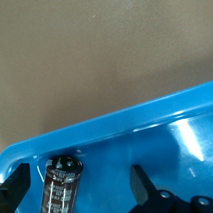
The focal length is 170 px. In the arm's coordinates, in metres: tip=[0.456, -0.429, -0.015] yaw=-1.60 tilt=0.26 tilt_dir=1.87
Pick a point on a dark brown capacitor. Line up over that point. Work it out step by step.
Dark brown capacitor: pixel (61, 187)
Spot straight below the gripper: (80, 173)
Error right in the image ~ -0.002 m
Error up in the image ~ 0.010 m, after correcting for the viewing angle (in raw pixels, the point is below the landing spot)
Image right, in the arm's axes = (cos(yaw), sin(yaw)) = (cos(-1.60), sin(-1.60)) = (-0.029, -1.000)
Image up, in the arm's axes = (-sin(yaw), cos(yaw)) = (1.000, -0.029)
Move = error right * image right + error up * image up = -0.002 * (-0.029, -1.000) + 0.010 * (1.000, -0.029) = (0.010, 0.002) m
Goal = tip + move = (0.456, -0.429) + (0.010, 0.002) = (0.466, -0.427) m
Distance to move = sqrt(0.010**2 + 0.002**2) = 0.010 m
Lined up to begin with (within 0.02 m)? 0.010 < 0.02, so yes
